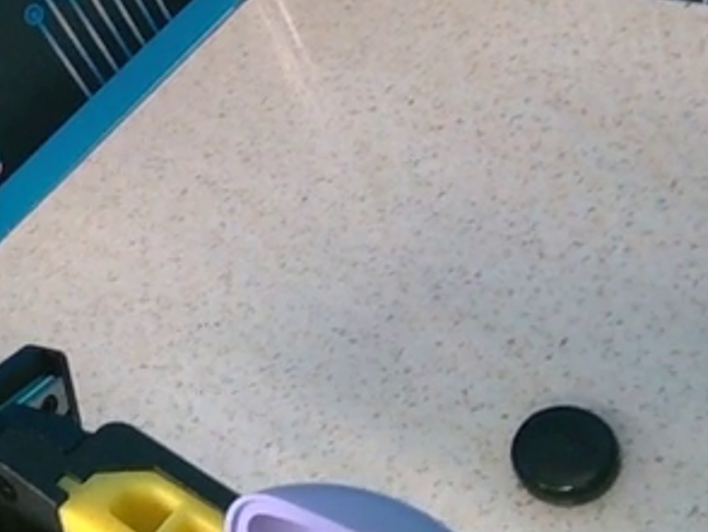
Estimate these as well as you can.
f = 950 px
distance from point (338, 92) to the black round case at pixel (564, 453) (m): 0.349
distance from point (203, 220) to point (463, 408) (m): 0.251
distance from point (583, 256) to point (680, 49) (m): 0.173
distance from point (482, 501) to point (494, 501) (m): 0.006
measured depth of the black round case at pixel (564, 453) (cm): 45.9
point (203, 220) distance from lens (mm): 667
